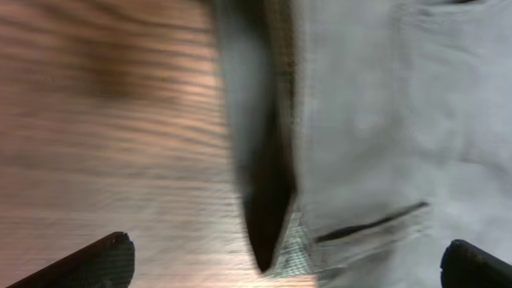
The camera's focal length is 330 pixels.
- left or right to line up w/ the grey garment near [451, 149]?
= right
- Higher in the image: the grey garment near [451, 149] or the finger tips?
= the grey garment near [451, 149]
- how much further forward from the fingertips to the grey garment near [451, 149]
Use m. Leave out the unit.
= 0.093
